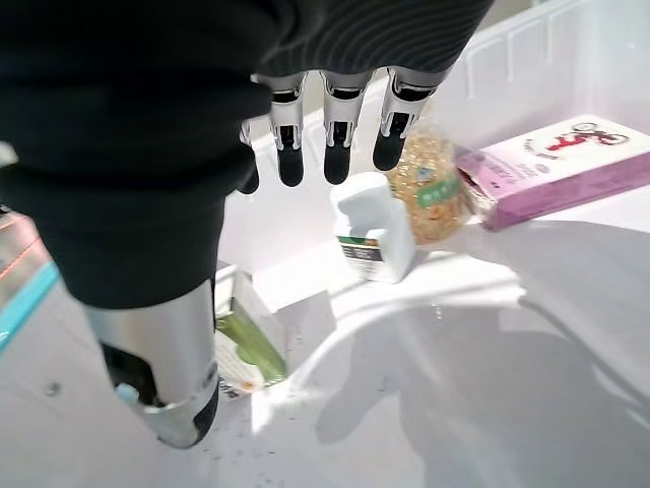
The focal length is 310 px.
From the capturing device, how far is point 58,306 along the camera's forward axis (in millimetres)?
151

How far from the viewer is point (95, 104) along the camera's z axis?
0.133 ft

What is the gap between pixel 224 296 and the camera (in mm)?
180

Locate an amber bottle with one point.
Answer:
(427, 187)

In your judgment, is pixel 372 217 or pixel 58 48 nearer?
pixel 58 48

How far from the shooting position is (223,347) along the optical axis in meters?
0.17

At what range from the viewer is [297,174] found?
163mm

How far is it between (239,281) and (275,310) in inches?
2.18

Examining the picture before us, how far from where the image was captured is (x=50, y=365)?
0.457ft

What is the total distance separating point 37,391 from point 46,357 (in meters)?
0.01

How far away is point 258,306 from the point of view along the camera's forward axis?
0.20 metres

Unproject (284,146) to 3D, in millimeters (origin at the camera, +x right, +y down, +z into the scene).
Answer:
(-17, -47, 149)

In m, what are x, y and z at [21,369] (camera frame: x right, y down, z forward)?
(-0.123, 0.051, 0.128)

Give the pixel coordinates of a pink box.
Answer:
(554,168)

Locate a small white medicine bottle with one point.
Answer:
[375, 239]

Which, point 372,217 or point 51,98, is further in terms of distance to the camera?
point 372,217

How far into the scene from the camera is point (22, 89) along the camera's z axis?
0.04 meters

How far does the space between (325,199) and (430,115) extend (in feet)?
0.36
